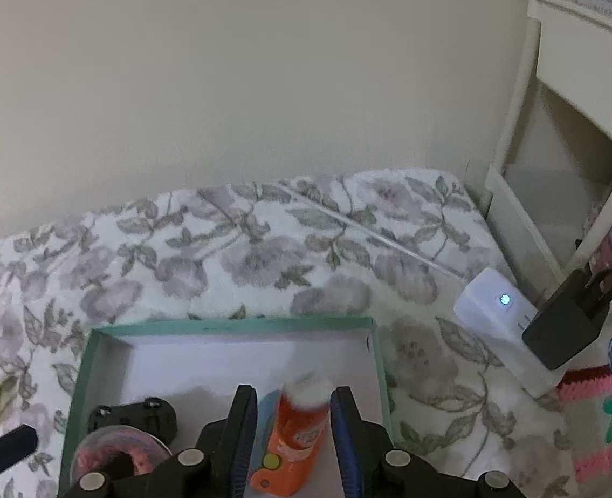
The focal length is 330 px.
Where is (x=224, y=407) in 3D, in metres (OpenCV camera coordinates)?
(-0.059, 0.112, 0.213)

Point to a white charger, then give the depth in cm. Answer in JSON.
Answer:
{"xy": [500, 316], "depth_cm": 23.0}

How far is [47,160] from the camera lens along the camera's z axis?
0.34 m

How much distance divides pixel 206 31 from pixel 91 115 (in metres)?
0.17

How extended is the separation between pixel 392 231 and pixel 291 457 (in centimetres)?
23.7

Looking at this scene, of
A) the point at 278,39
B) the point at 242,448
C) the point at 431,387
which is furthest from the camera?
the point at 278,39

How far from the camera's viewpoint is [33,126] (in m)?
0.30

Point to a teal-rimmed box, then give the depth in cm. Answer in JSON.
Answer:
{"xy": [231, 327], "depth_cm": 23.7}

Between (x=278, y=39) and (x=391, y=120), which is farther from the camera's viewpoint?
(x=391, y=120)

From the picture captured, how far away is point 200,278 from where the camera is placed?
298mm

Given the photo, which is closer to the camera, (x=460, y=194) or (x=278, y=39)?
(x=278, y=39)

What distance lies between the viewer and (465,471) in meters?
0.17

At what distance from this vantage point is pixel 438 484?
0.06 m

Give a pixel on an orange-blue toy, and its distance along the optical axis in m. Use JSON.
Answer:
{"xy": [279, 468], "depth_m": 0.168}

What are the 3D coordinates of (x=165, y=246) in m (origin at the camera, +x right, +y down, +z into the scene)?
(-0.147, -0.006, 0.330)

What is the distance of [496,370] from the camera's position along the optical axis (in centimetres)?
22.6

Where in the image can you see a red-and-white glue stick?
(303,414)

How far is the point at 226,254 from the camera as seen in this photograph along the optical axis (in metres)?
0.32

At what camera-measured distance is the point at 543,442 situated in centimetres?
18.0

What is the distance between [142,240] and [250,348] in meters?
0.19

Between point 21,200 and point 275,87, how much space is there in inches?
15.79
